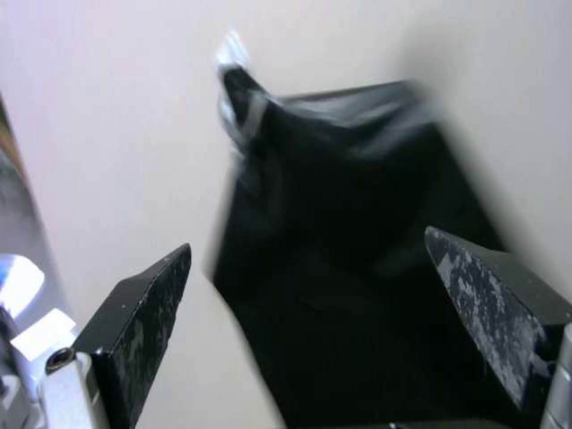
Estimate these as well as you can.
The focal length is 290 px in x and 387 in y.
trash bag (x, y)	(333, 196)
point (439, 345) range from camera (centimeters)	29.4
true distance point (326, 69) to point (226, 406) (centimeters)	36.5
